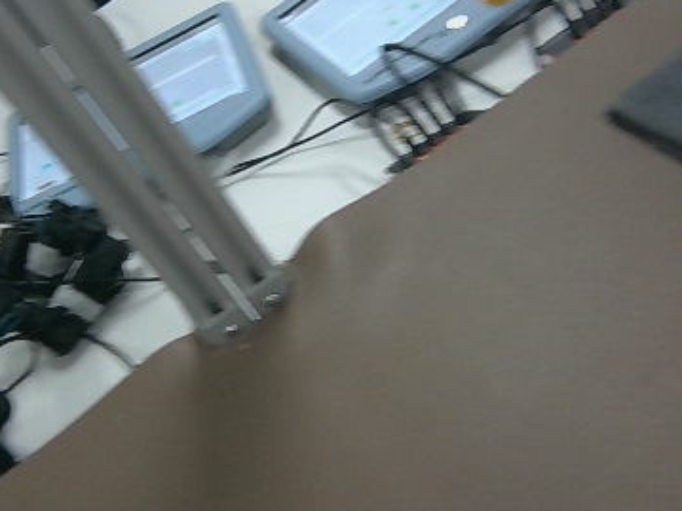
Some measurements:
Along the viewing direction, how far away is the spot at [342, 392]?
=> 50.6 cm
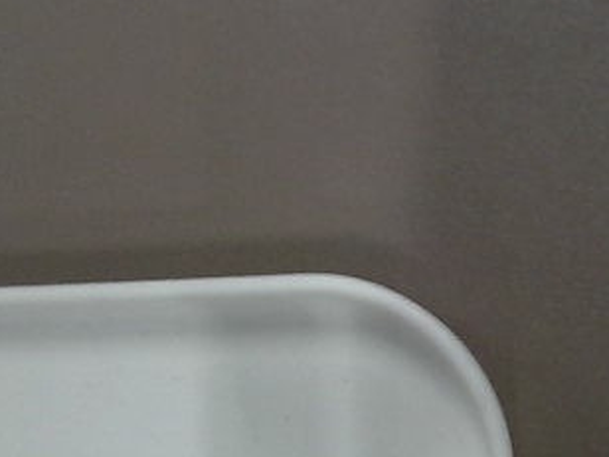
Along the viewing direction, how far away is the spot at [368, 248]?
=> 17.2 cm
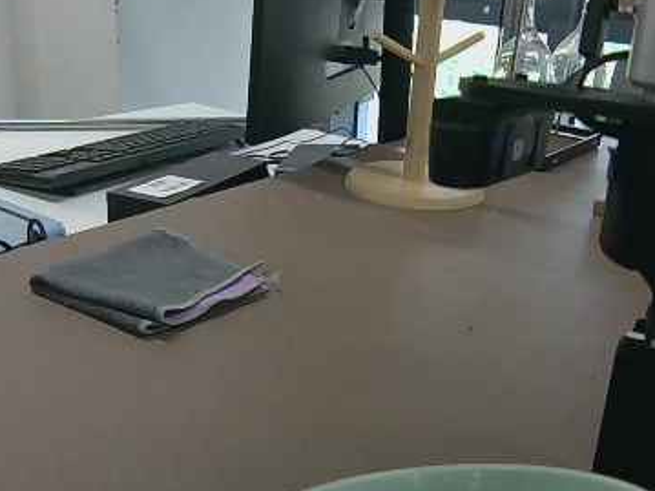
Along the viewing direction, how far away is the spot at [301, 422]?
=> 46.7 cm
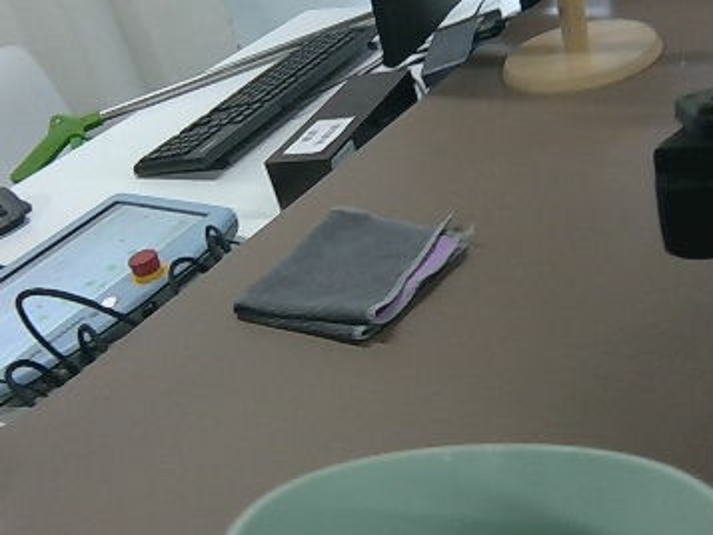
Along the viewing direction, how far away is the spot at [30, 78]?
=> 199.0 cm
